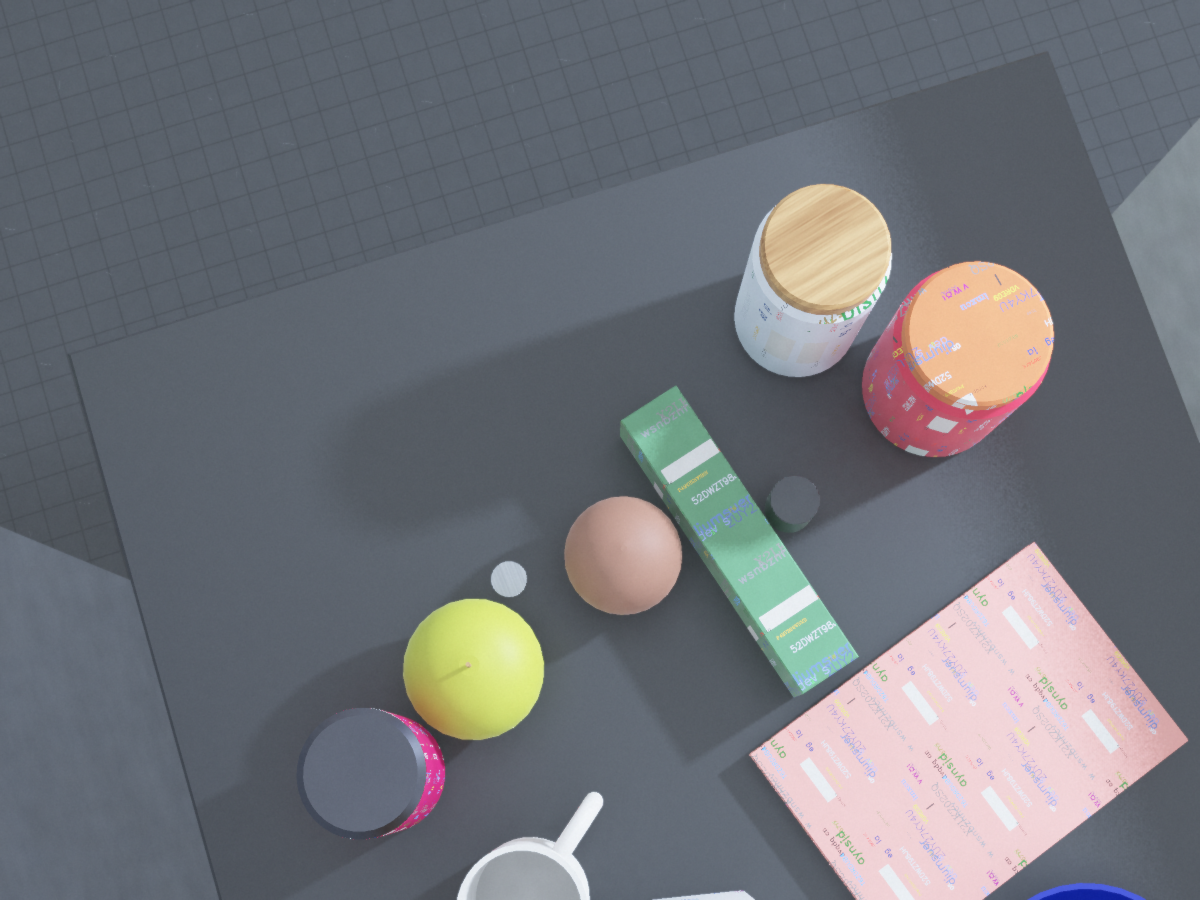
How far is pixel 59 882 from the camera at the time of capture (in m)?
1.356

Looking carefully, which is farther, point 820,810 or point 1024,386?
point 820,810

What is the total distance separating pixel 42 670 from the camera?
1486 mm

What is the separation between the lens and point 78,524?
1.990 metres

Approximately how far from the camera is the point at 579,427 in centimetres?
107.5

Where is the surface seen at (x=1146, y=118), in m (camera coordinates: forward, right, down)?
(2.072, 0.623, -0.378)

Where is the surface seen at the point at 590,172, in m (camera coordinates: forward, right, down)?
(2.061, -0.011, -0.315)

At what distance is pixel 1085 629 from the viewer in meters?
1.039

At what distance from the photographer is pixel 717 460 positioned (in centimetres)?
102.3

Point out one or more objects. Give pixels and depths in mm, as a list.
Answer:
- can (369, 773): 919 mm
- ball (623, 555): 994 mm

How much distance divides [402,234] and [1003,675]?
1170 mm

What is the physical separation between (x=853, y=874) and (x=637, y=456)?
0.265 metres

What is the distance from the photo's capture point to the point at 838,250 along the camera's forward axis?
934 mm

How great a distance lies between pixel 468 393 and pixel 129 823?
72.2 centimetres

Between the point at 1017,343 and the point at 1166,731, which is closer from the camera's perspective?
the point at 1017,343

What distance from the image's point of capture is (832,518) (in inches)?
41.93

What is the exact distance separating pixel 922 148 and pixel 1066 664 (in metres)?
0.321
